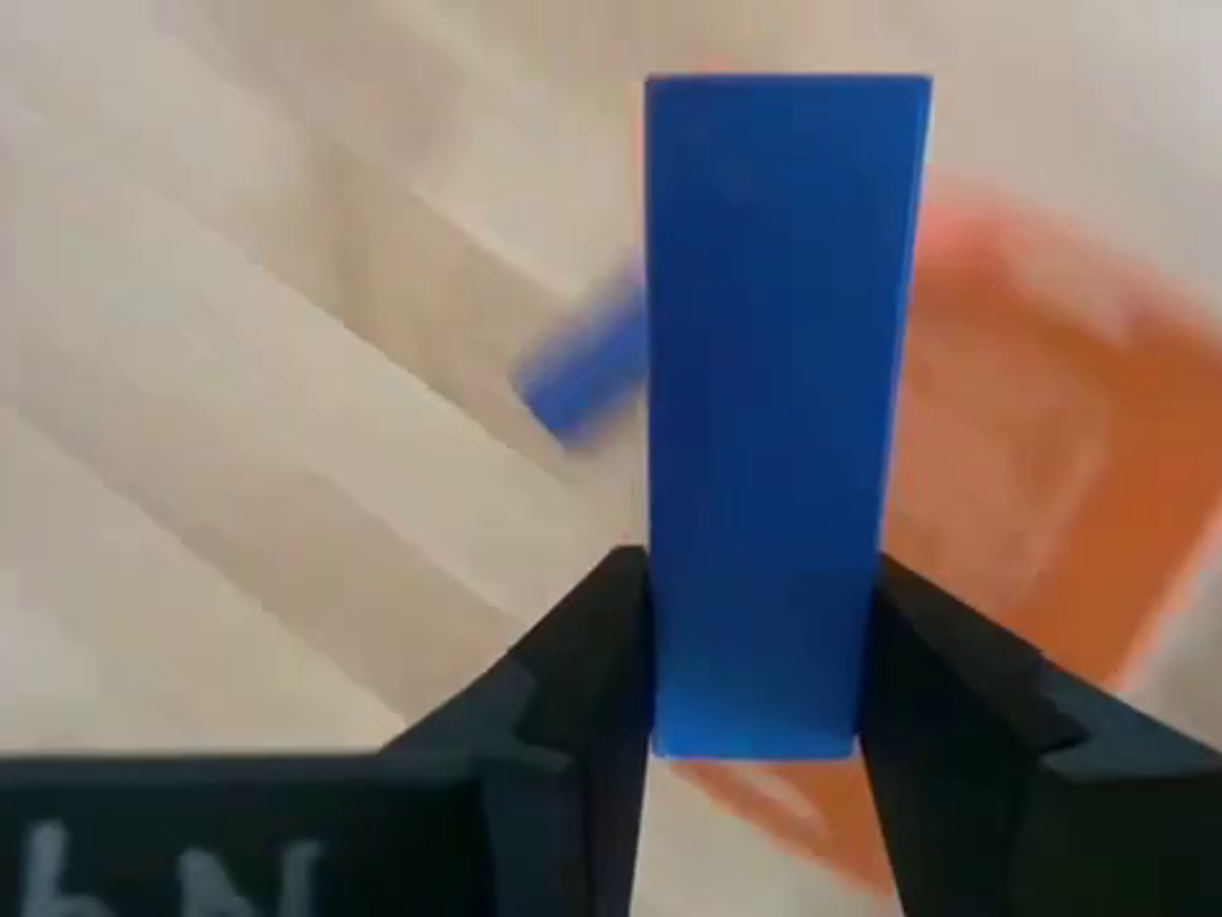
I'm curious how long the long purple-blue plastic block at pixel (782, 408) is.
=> Approximately 0.072 m.
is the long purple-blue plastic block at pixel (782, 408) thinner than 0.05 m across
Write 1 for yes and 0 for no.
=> 1
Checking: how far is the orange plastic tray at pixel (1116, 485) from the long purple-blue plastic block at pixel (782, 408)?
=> Approximately 0.174 m.
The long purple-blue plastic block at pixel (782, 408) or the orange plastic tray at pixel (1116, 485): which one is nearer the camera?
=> The long purple-blue plastic block.
